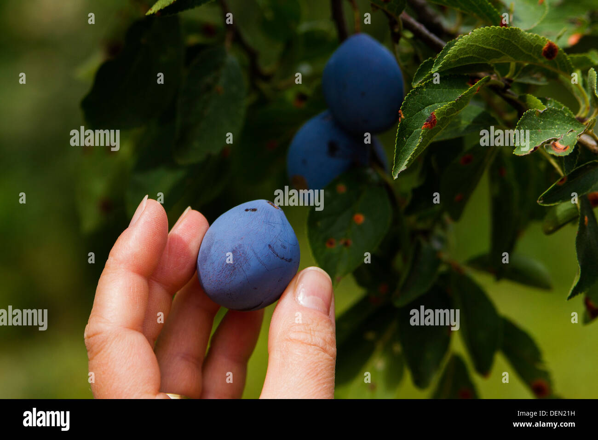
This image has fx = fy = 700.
distance camera the green leaf @ (504, 50)
=> 8.4 inches
distance camera the blue plum @ (247, 256)
=> 9.0 inches
distance camera the leaf with orange spot @ (346, 224)
=> 10.1 inches
distance camera pixel (237, 91)
=> 10.8 inches
distance camera pixel (521, 267)
=> 11.9 inches
